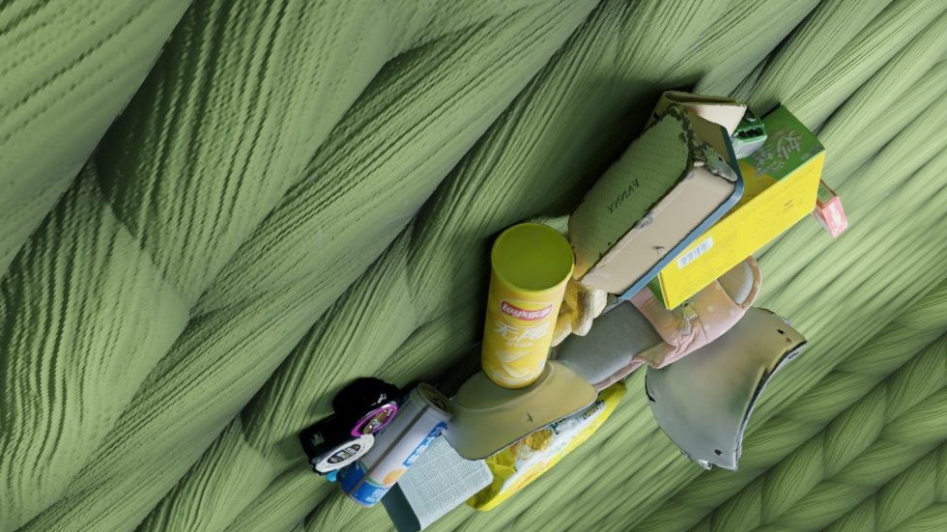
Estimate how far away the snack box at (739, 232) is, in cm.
94.8
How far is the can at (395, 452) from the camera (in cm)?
93.0
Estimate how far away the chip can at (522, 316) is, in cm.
84.1
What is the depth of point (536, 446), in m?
1.175
